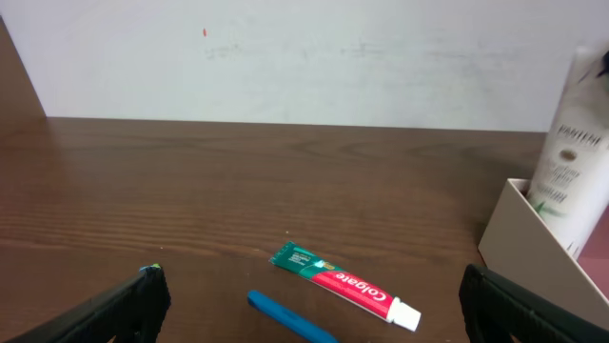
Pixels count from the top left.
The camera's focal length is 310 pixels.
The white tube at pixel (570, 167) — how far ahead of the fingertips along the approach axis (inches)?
5.2 inches.
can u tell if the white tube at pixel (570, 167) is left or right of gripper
Right.
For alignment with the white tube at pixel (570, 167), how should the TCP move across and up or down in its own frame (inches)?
7.6 inches right; 0.9 inches down.
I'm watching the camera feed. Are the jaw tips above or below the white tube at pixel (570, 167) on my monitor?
Below.
